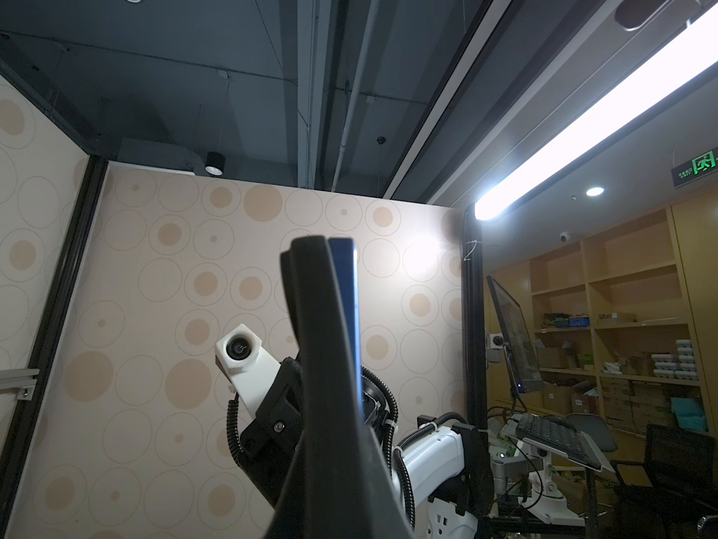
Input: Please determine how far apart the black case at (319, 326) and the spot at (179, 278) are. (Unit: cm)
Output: about 79.4cm
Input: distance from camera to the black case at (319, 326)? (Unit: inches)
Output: about 2.5in
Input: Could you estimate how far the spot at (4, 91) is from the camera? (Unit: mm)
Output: about 509mm
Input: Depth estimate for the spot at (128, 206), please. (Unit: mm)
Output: about 739mm
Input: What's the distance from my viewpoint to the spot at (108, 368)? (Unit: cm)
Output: about 65.1cm
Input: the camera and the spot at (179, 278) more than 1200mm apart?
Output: no
